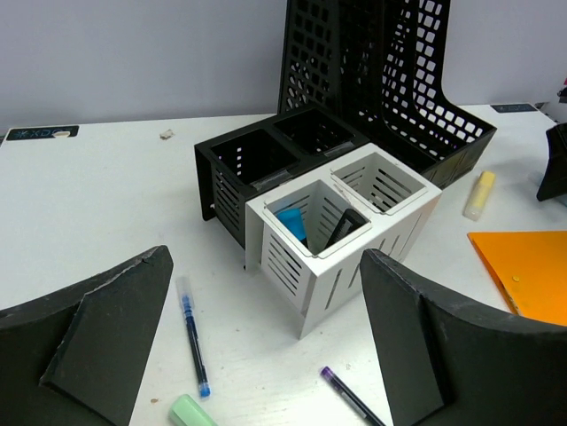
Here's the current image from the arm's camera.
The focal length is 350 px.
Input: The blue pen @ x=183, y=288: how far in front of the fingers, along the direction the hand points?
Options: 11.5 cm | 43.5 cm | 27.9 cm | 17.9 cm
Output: 11.5 cm
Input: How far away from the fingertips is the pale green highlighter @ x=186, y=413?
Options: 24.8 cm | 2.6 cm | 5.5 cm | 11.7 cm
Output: 24.8 cm
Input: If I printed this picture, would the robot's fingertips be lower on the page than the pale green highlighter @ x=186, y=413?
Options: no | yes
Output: no
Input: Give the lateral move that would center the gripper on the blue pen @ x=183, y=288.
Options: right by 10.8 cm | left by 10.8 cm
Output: left by 10.8 cm
